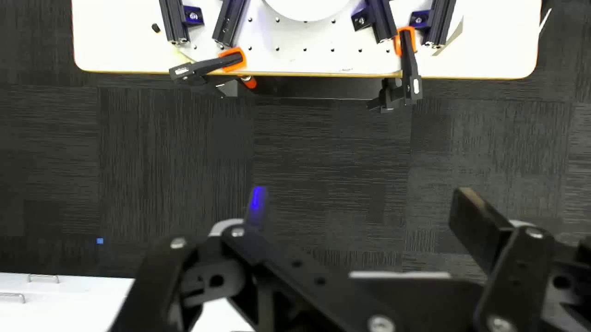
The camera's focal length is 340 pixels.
Give a pixel on a white table, and its distance along the optical axis in mm.
(490, 41), 498 mm
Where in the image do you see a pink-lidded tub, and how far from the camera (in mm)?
I don't see the pink-lidded tub anywhere in the frame.
